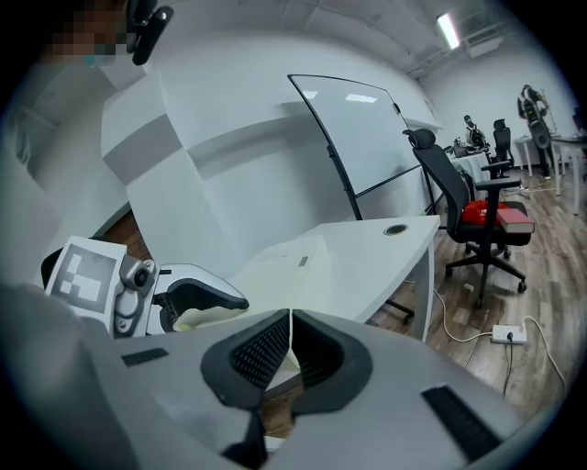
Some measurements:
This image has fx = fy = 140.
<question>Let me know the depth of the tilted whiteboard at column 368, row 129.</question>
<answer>Maybe 75.0 centimeters.</answer>
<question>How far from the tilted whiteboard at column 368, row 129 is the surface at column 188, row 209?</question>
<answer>Roughly 121.5 centimeters in a straight line.</answer>
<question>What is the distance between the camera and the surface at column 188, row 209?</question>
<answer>I'd estimate 57.2 centimeters.</answer>
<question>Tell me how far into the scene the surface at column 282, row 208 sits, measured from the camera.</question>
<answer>I'd estimate 90.5 centimeters.</answer>
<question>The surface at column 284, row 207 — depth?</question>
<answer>About 91.0 centimeters.</answer>
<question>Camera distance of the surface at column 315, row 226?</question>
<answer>The depth is 99.3 centimeters.</answer>
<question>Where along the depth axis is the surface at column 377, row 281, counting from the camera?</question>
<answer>Close to 19.5 centimeters.</answer>
